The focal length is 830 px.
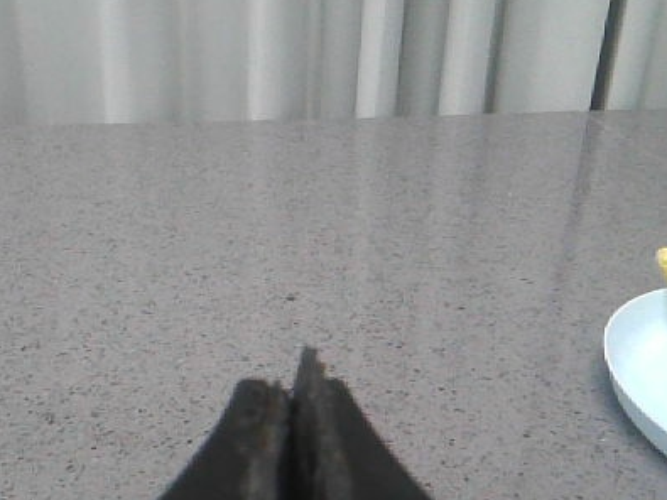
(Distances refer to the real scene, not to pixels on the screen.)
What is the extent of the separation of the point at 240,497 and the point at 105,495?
0.27 meters

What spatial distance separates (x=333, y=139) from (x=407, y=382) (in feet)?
1.23

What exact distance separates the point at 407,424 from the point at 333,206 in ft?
0.83

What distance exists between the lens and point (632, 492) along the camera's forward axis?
34.9 cm

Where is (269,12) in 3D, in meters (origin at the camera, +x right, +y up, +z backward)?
(-0.058, 0.213, -0.744)

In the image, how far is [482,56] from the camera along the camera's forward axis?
0.82m

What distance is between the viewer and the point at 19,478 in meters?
0.33

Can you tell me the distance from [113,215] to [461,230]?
0.24 meters

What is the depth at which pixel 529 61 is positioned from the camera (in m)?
0.85

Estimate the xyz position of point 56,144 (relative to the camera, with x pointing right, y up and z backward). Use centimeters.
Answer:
(-23.6, 9.0, -69.6)

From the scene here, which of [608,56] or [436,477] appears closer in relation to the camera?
[436,477]

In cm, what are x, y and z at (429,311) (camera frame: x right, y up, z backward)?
(5.4, -3.5, -47.1)

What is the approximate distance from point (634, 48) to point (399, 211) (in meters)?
0.40

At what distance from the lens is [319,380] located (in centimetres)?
11.7

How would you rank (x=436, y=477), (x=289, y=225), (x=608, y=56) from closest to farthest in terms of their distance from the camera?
(x=436, y=477) < (x=289, y=225) < (x=608, y=56)

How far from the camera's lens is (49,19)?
2.350 ft

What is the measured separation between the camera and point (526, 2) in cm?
82.4

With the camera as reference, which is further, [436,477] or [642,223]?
[642,223]

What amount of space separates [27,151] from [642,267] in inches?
18.94

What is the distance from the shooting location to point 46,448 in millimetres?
351

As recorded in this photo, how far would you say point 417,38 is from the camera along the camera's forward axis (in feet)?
2.65

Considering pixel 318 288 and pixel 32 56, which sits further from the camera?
pixel 32 56

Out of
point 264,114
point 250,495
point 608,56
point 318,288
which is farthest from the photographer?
point 608,56
